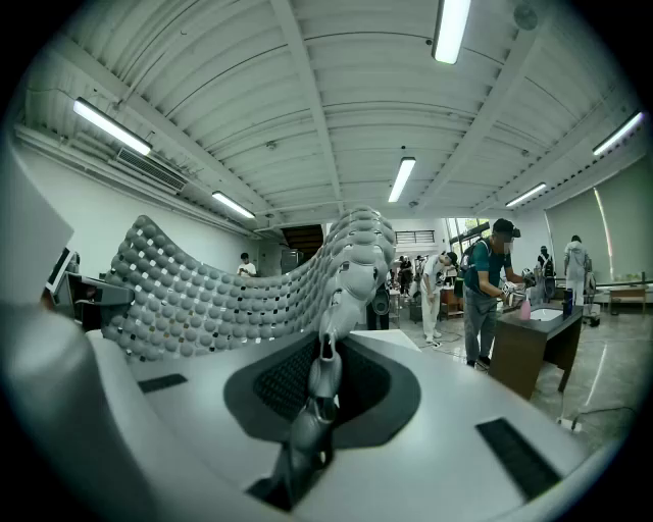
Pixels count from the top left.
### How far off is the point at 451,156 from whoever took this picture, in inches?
64.8 in

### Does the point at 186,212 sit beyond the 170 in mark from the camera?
no

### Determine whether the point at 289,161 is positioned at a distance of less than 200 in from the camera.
yes

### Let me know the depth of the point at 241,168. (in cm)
205.2 cm

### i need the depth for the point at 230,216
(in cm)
366.3 cm

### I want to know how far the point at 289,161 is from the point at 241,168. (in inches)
31.3 in

